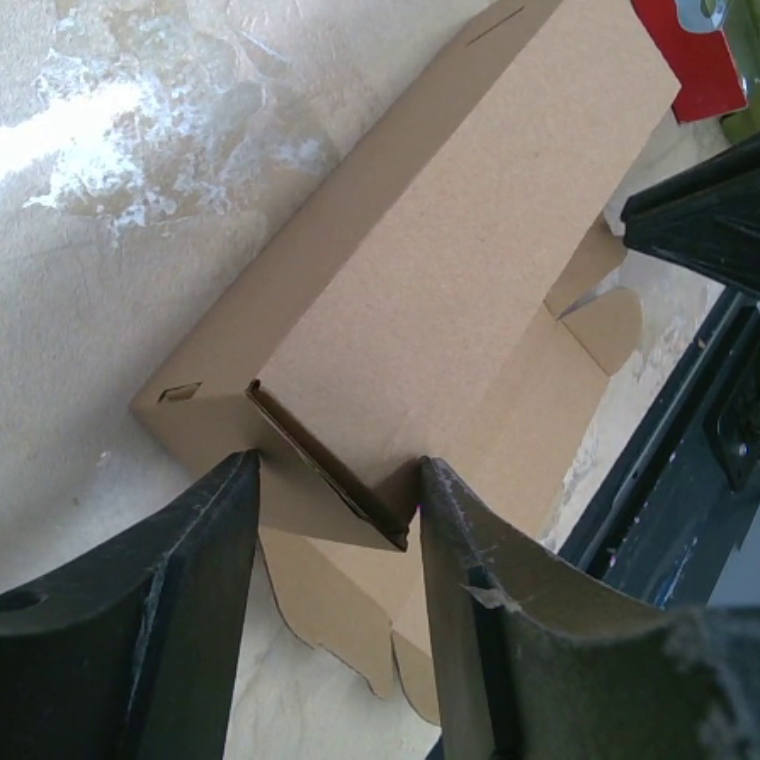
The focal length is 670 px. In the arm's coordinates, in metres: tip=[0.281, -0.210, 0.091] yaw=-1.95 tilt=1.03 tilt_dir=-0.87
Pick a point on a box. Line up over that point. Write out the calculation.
Box: at (448, 269)
Where the gripper would land: (336, 466)
Error right in the image ≈ 0.025 m
Error up in the image ≈ 0.045 m
Image right, in the arm's axes = (cos(yaw), sin(yaw)) = (cos(-1.95), sin(-1.95)) = (-0.370, -0.929)
Image up, in the arm's axes = (-sin(yaw), cos(yaw)) = (0.929, -0.370)
Move = error right * image right + error up * image up = 0.025 * (-0.370, -0.929) + 0.045 * (0.929, -0.370) = (0.033, -0.040) m
Goal = tip + move = (0.281, -0.210) + (0.033, -0.040) = (0.314, -0.250) m
Length of the move = sqrt(0.033^2 + (-0.040)^2) = 0.052 m
Already lined up (within 0.02 m)? 0.052 >= 0.02, so no
